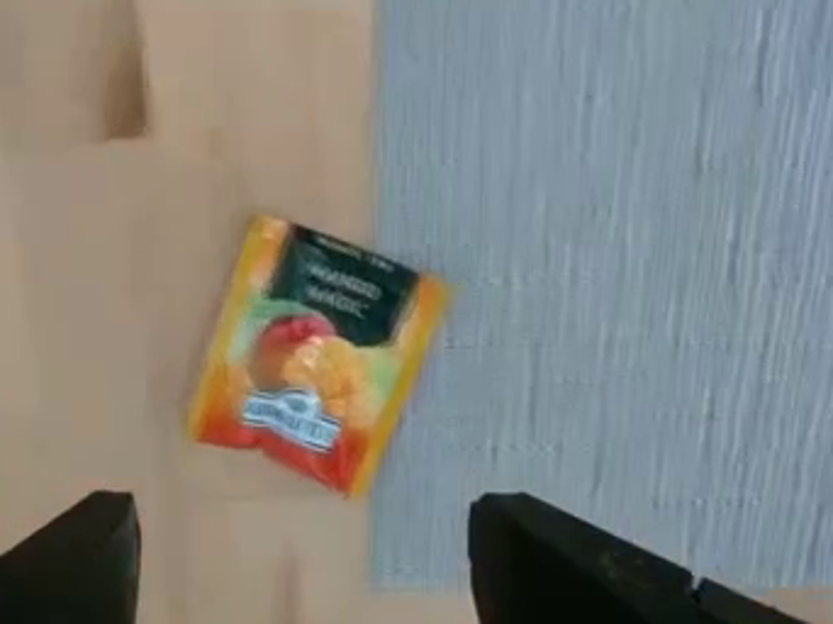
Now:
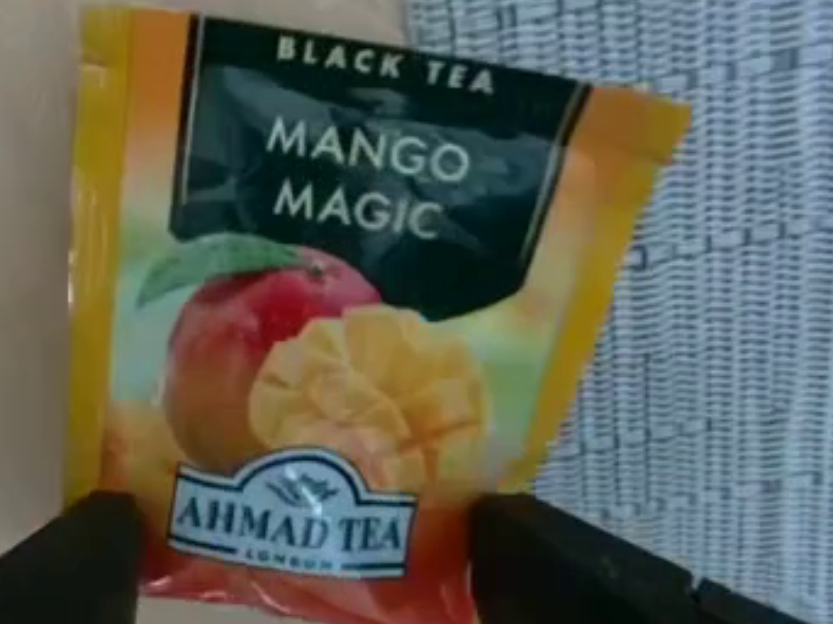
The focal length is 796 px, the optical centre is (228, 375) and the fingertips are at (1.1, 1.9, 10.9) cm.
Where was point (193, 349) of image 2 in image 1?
[265, 342]
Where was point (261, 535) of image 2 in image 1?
[279, 419]
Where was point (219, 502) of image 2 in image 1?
[264, 404]
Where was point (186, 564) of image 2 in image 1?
[245, 430]
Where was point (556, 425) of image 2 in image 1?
[396, 399]
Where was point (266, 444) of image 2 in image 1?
[288, 383]
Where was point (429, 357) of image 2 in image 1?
[351, 359]
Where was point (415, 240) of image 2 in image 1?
[355, 316]
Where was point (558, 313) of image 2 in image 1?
[404, 356]
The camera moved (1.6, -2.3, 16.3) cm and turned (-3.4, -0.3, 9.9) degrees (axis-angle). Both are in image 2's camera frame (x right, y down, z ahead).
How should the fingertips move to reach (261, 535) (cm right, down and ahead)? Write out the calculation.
In image 1: (279, 419)
Lens distortion: small
Without the rotation = (279, 419) rotated by (3.4, 0.3, -9.9) degrees = (286, 362)
Parallax in y = 362 - 535 = -173 px
Pixels from centre = 362 - 375 = -13 px
Depth = (focal length × move down - pixels from centre × move ahead) / parallax = (796 × (-2.3) - (-13) × 16.3) / (-173) = (-1830.8 - (-211.9)) / (-173) = -1618.9 / (-173) = 9.4 cm
Right of the camera = (x - centre x) × depth / focal length = (261 - 228) × 9.4 / 796 = 0.4 cm
Down from the camera = (y - centre y) × depth / focal length = (535 - 375) × 9.4 / 796 = 1.9 cm
From the fingertips = (right, down, depth) - fingertips = (0.4, 1.9, 9.4) - (1.1, 1.9, 10.9) = (-0.7, 0.0, -1.5) cm
Between the fingers? yes
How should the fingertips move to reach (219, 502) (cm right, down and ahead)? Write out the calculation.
In image 1: (264, 404)
Lens distortion: small
Without the rotation = (264, 404) rotated by (3.4, 0.3, -9.9) degrees = (269, 350)
Parallax in y = 350 - 502 = -152 px
Pixels from centre = 350 - 375 = -25 px
Depth = (focal length × move down - pixels from centre × move ahead) / parallax = (796 × (-2.3) - (-25) × 16.3) / (-152) = (-1830.8 - (-407.5)) / (-152) = -1423.3 / (-152) = 9.4 cm
Right of the camera = (x - centre x) × depth / focal length = (219 - 228) × 9.4 / 796 = -0.1 cm
Down from the camera = (y - centre y) × depth / focal length = (502 - 375) × 9.4 / 796 = 1.5 cm
From the fingertips = (right, down, depth) - fingertips = (-0.1, 1.5, 9.4) - (1.1, 1.9, 10.9) = (-1.2, -0.4, -1.5) cm
Between the fingers? yes
